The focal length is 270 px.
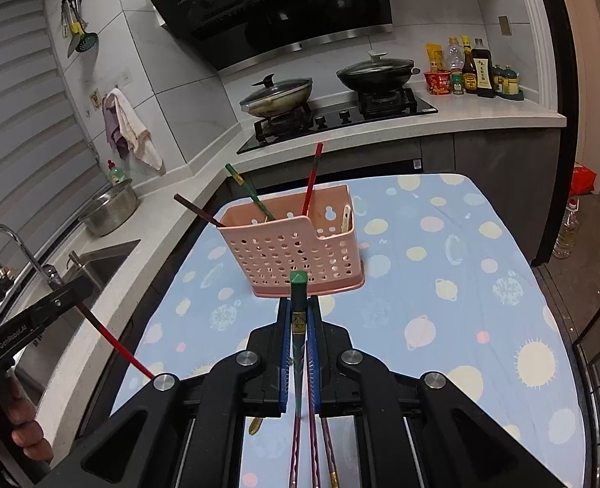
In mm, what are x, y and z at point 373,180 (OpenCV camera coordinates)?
(168, -145, 589)

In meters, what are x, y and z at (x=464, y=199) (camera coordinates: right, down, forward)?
(0.344, -0.093, 0.478)

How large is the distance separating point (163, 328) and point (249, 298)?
18.3 centimetres

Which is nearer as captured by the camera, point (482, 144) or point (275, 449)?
point (275, 449)

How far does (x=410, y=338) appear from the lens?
307 millimetres

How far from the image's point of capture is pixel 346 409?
0.066 metres

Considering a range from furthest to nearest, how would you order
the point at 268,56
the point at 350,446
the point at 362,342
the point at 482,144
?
the point at 268,56, the point at 482,144, the point at 362,342, the point at 350,446

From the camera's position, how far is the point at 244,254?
39.0 centimetres

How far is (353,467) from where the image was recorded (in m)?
0.204

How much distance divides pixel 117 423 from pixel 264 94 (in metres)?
1.104

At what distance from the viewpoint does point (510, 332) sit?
25.3 cm

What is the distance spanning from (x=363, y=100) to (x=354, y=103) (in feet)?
0.387

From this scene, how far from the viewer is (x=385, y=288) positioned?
0.381 m

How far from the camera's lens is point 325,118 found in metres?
0.983

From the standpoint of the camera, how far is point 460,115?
2.270 feet

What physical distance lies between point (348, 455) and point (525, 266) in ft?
1.219

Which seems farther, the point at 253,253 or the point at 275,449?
the point at 253,253

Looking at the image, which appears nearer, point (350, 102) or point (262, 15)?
point (262, 15)

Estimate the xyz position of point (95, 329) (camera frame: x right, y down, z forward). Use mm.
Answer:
(-407, 173, 399)

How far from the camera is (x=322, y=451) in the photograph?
229mm

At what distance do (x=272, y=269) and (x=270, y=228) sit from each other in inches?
3.08

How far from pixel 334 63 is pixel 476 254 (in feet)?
3.827

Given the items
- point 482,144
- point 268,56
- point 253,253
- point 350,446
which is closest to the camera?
point 350,446
